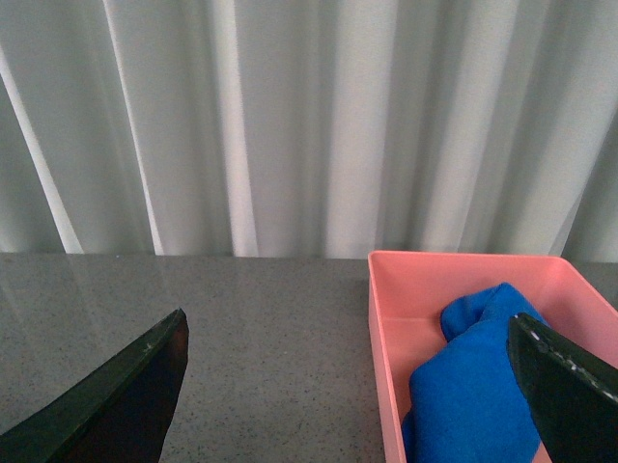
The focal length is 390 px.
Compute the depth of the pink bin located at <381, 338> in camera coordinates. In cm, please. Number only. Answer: 36.1
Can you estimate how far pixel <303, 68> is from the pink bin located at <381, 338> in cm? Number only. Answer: 38.5
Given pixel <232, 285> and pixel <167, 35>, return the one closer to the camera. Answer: pixel <167, 35>
